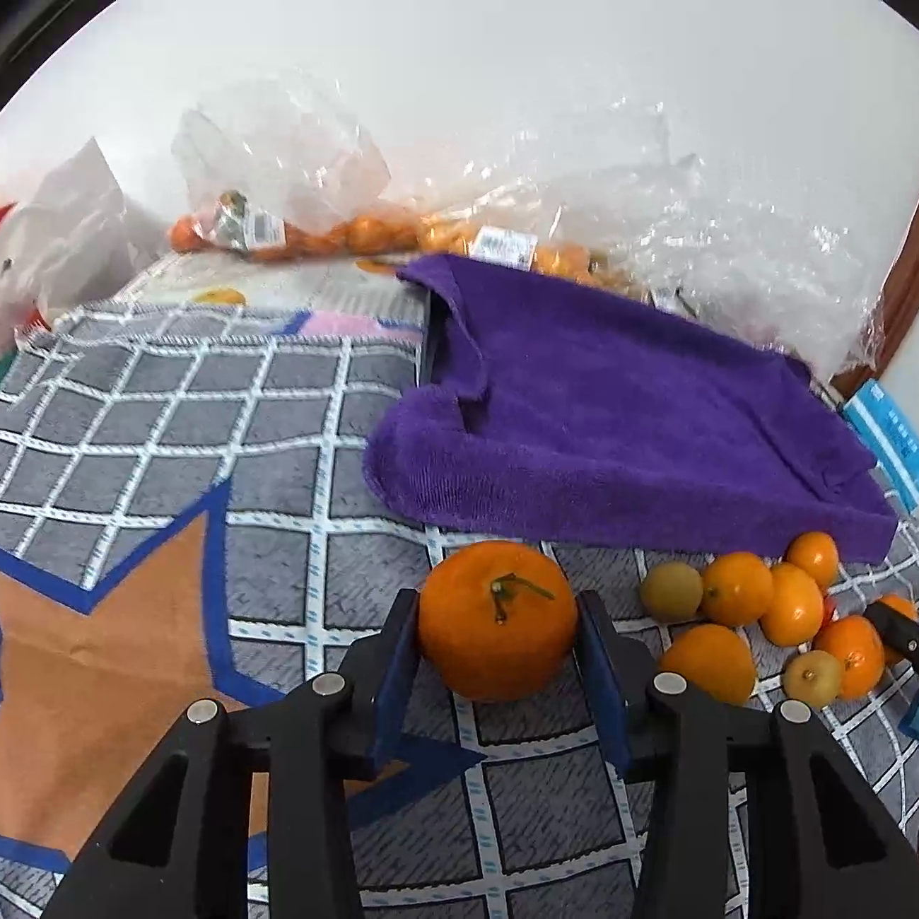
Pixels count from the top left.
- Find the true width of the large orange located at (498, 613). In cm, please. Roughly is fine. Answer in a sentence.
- From the image, the width of the large orange located at (498, 613) is estimated at 4 cm.
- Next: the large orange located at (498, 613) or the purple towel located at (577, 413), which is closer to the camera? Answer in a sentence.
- Comparing the large orange located at (498, 613) and the purple towel located at (577, 413), the smaller distance from the camera belongs to the large orange.
